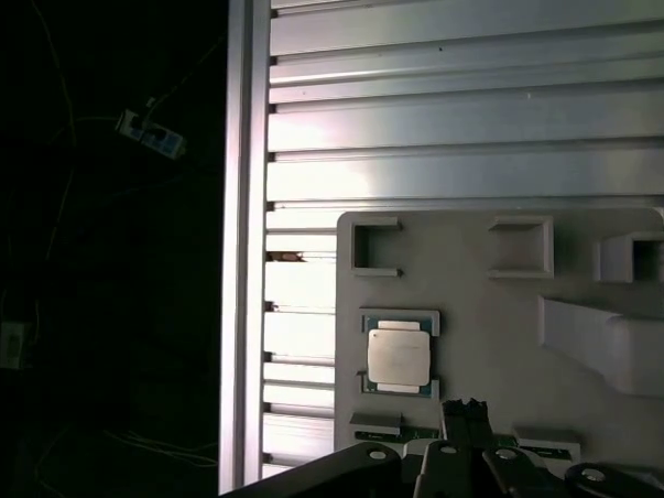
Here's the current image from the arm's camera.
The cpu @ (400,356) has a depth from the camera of 30.2 centimeters.
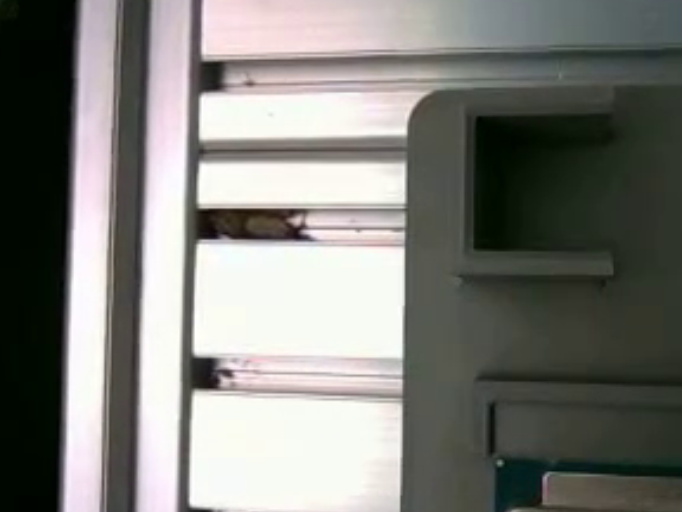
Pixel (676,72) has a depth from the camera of 22.6 centimeters.
